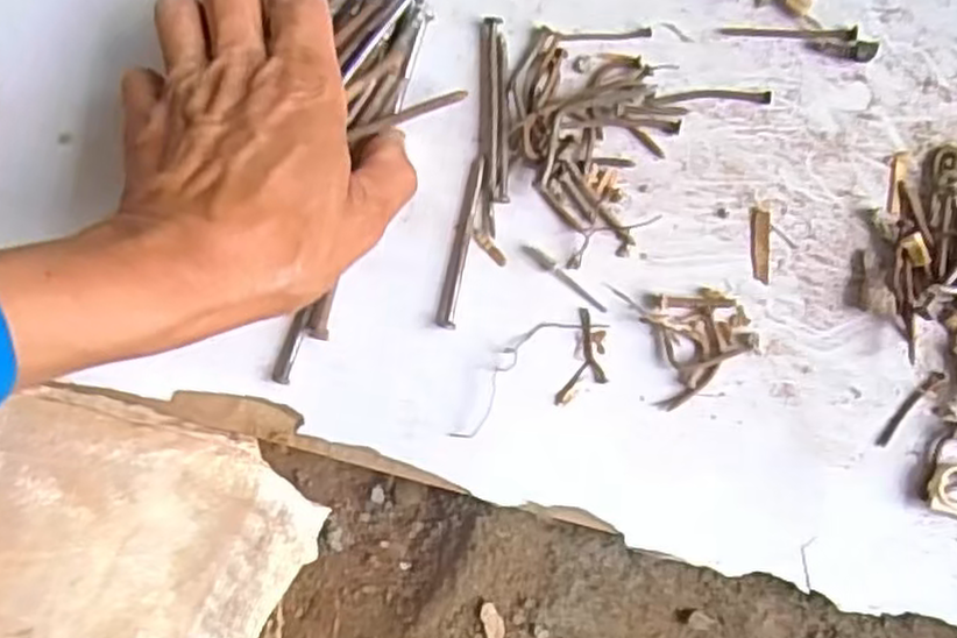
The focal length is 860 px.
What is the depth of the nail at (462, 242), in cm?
36.8
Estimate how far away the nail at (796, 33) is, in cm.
35.8
